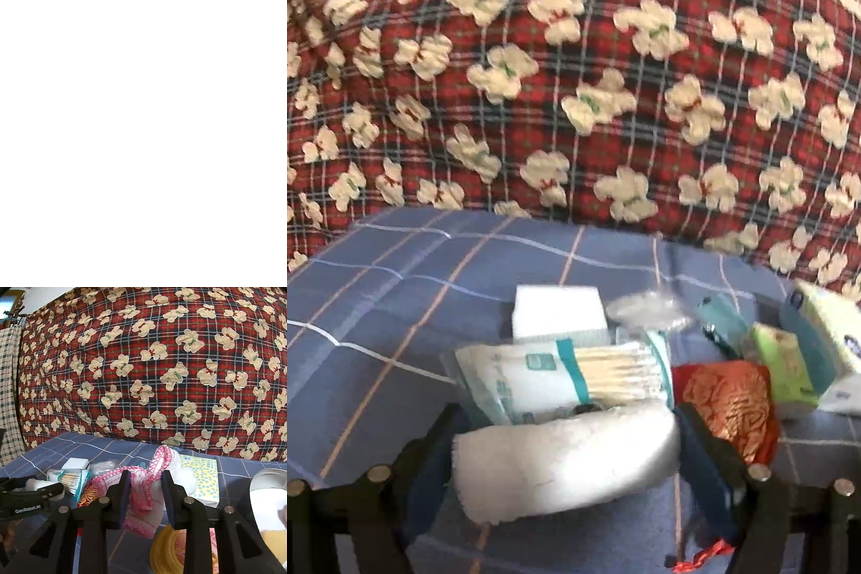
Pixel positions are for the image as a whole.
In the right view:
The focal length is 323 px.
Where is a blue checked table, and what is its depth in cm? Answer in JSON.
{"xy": [315, 385], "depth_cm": 15.6}
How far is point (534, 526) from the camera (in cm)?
12.5
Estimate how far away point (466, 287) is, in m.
0.26
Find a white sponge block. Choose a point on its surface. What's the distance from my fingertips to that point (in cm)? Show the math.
Where the fingertips would meet: pixel (568, 407), depth ≈ 13.1 cm
White sponge block: pixel (557, 309), depth ≈ 20.2 cm
Forward = object depth − fingertip depth = 20.2 − 13.1 = 7.1 cm
Right of the fingertips ≈ -0.7 cm
Down from the fingertips ≈ -4.4 cm
Straight-line distance = √(forward² + right² + down²) = √(7.1² + (-0.7)² + (-4.4)²) = 8.4 cm
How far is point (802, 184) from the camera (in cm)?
30.0
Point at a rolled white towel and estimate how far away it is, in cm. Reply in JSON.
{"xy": [563, 461], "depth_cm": 9.3}
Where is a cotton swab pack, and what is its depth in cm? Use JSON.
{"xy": [574, 380], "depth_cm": 15.0}
